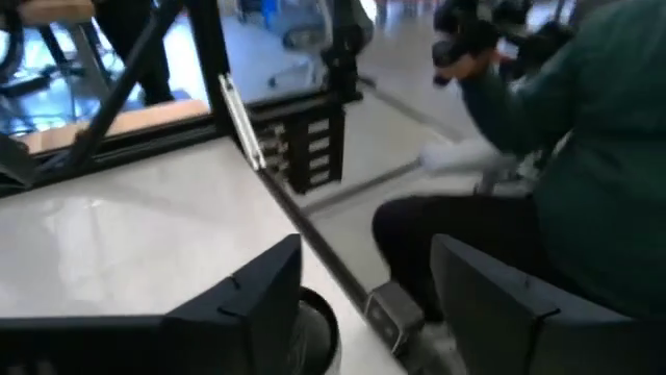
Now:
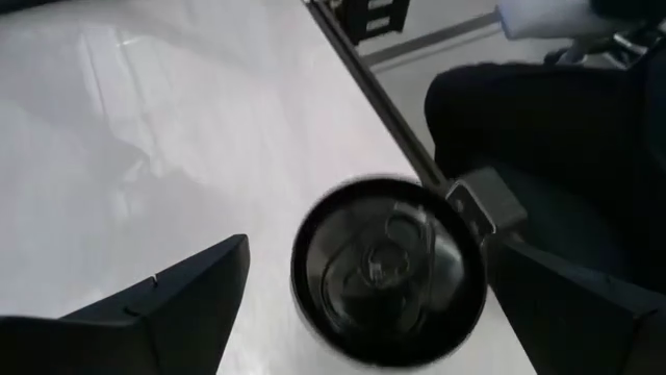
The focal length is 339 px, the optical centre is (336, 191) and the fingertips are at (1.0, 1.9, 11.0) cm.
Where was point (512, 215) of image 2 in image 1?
[412, 315]
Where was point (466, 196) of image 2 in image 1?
[377, 305]
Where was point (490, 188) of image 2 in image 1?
[394, 296]
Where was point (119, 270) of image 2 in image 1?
out of view
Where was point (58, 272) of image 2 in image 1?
out of view
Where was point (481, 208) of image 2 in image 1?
[388, 313]
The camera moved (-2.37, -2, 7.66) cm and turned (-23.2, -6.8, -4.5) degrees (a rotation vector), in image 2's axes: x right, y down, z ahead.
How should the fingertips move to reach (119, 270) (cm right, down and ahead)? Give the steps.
Match in image 1: out of view, so can't triangulate
Estimated depth ≈ 23.8 cm
Right of the camera ≈ -15.5 cm
Down from the camera ≈ 5.6 cm
Offset = (right, down, depth) - fingertips = (-15.5, 5.6, 23.8) - (1.0, 1.9, 11.0) = (-16.5, 3.7, 12.8) cm
If I closed now, would that point be between the fingertips? no
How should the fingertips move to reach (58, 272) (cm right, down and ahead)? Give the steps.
Match in image 1: out of view, so can't triangulate
Estimated depth ≈ 23.7 cm
Right of the camera ≈ -19.7 cm
Down from the camera ≈ 5.7 cm
Offset = (right, down, depth) - fingertips = (-19.7, 5.7, 23.7) - (1.0, 1.9, 11.0) = (-20.7, 3.8, 12.7) cm
If I closed now, would that point be between the fingertips? no
